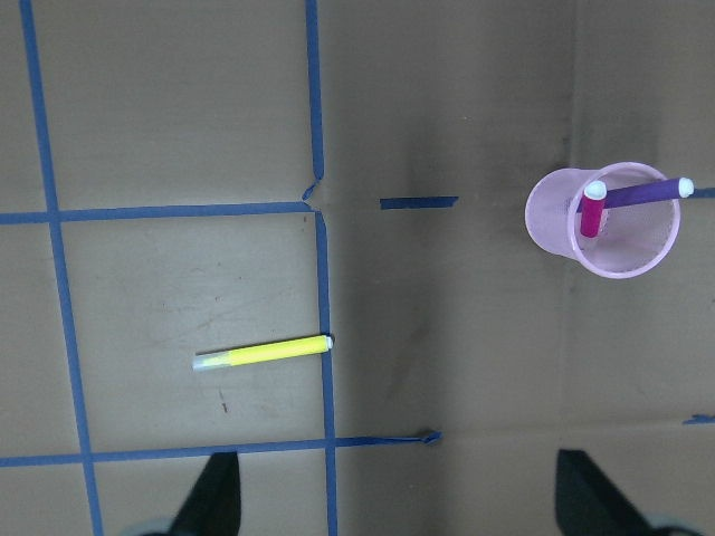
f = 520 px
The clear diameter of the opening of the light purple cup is 84 mm.
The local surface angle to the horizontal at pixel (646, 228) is 86 degrees.
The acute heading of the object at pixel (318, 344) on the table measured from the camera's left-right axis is 8 degrees.
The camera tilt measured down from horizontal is 79 degrees.
